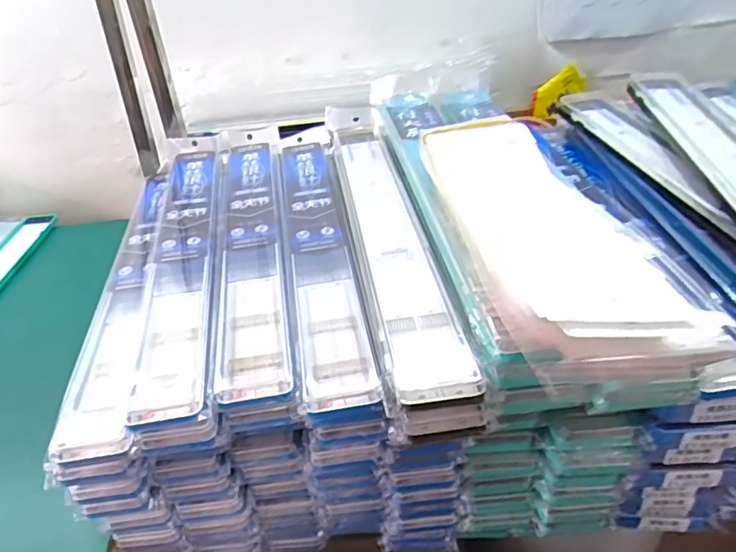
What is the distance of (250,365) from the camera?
1.343 ft

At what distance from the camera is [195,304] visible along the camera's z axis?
1.539ft

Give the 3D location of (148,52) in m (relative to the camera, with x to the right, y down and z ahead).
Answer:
(-0.267, -0.272, 0.660)

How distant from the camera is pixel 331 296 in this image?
0.48m

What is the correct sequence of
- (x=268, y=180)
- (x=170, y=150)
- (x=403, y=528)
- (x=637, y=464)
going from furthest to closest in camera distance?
(x=170, y=150) > (x=268, y=180) > (x=403, y=528) > (x=637, y=464)

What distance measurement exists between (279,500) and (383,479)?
0.10 m

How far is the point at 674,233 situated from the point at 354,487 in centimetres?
34.2

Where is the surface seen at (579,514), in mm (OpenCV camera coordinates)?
(167, 190, 458)

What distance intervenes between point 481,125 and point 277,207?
8.57 inches

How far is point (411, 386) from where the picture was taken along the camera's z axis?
0.37 metres

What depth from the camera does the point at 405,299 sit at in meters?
0.44

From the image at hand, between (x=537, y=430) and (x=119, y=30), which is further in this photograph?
(x=119, y=30)

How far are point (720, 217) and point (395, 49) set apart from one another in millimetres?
574

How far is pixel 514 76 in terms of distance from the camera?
2.835ft

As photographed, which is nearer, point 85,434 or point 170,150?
point 85,434

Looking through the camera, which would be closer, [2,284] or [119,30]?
[119,30]

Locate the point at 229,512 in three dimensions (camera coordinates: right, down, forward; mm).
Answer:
(-112, 190, 442)

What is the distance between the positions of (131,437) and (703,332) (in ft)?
1.15

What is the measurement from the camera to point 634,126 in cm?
63.3

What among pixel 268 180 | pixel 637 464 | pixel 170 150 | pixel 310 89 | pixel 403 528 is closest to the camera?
pixel 637 464

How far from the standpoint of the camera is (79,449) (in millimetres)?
373

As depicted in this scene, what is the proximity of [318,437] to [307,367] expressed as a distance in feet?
0.17

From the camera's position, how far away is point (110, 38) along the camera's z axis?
0.64 metres
